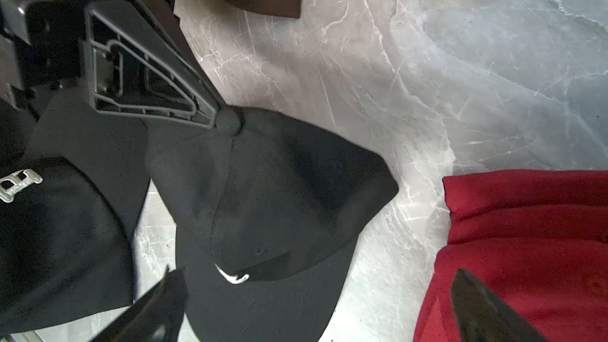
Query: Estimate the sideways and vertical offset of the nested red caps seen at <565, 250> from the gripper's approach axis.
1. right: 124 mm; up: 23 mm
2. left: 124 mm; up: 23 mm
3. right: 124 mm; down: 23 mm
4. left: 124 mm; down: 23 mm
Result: 3
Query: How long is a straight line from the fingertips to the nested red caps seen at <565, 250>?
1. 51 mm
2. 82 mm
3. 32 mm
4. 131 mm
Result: 4
